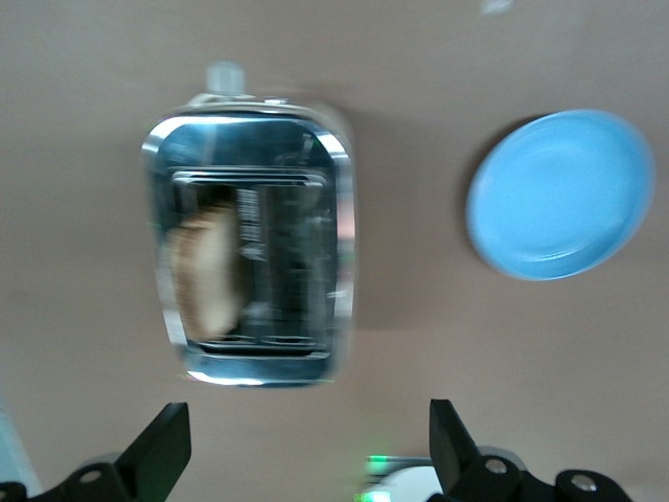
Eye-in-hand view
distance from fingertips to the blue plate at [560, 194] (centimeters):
43.2
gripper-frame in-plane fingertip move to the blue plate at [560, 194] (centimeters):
right: 27.1; up: 10.7
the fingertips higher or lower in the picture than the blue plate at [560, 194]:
lower
